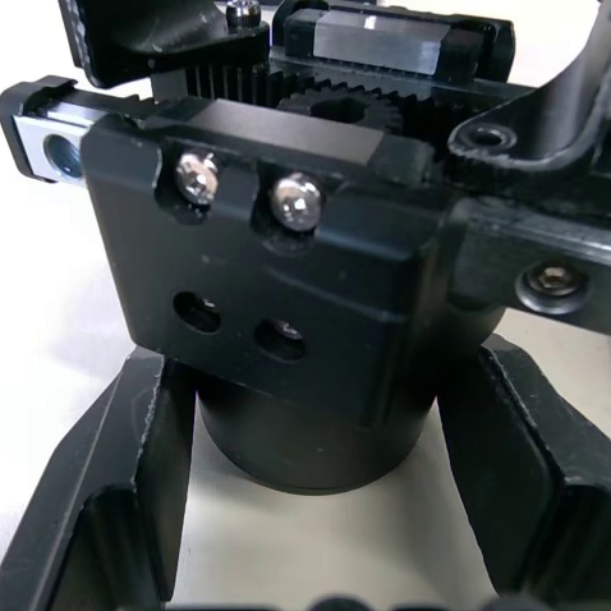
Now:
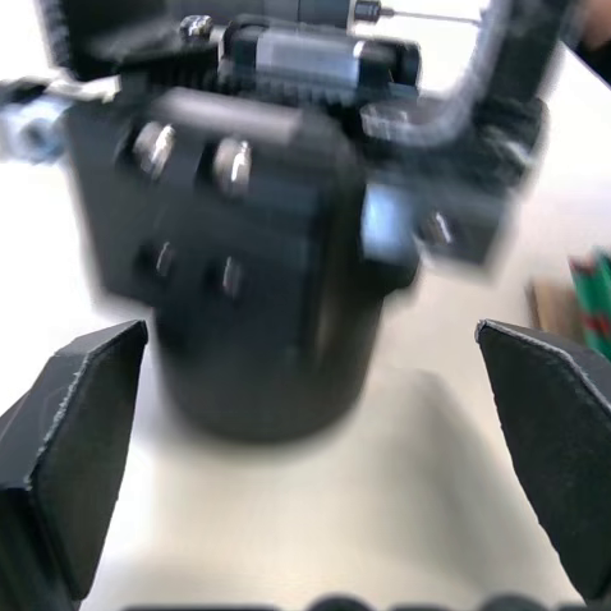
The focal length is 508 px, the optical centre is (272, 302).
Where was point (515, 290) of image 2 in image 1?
hidden
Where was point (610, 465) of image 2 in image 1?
on the gripper
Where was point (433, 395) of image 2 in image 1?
hidden
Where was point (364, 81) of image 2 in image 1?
[438, 78]
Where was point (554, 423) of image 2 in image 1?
on the gripper
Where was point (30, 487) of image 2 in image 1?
on the gripper
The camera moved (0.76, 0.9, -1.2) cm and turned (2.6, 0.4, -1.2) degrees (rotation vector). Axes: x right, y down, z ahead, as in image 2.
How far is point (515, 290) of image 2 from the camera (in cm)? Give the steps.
Same point in image 1: hidden, so can't triangulate
Depth ≈ 14.8 cm
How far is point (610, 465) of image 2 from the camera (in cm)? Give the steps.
Same point in image 1: it moves with the camera, so can't triangulate
Depth ≈ 6.3 cm
